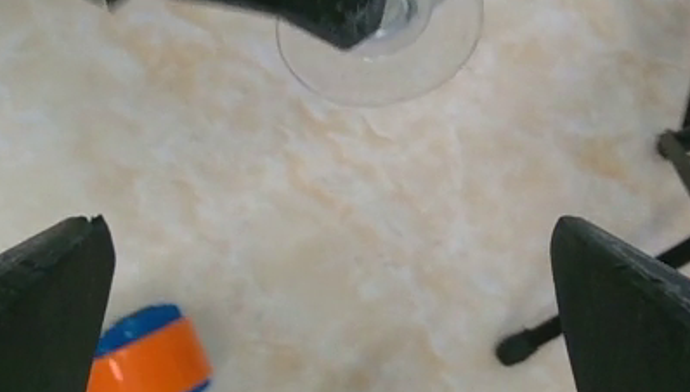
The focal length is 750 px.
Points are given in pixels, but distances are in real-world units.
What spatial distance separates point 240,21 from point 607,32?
291 millimetres

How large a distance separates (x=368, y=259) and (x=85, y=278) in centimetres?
35.4

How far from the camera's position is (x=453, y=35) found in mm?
530

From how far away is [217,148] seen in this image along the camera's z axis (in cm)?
46.5

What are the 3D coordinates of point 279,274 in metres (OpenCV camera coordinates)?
(-0.040, 0.047, 0.464)

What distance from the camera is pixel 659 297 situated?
10.3cm

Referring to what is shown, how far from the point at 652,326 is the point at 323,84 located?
0.404 m

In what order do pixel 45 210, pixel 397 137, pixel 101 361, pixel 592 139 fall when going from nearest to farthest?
1. pixel 101 361
2. pixel 45 210
3. pixel 397 137
4. pixel 592 139

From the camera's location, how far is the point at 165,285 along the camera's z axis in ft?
1.448

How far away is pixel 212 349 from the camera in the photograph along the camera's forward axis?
44.4cm

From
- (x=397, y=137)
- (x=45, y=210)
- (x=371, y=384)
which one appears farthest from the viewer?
(x=397, y=137)

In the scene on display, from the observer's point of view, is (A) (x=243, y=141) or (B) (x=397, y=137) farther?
(B) (x=397, y=137)

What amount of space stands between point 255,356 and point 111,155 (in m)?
0.146

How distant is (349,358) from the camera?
0.469m

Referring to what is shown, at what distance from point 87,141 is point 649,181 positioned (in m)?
0.402

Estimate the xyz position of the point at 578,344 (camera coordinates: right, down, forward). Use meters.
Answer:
(0.042, 0.026, 0.136)

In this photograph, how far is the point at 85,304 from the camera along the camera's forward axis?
0.134 meters

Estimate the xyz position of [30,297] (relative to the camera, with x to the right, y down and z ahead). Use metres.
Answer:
(-0.046, 0.015, 0.110)

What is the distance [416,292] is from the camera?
490 millimetres

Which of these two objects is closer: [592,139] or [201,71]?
[201,71]

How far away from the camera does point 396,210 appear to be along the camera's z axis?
496 mm

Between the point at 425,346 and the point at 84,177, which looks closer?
the point at 84,177

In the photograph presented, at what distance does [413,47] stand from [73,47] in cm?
22.4
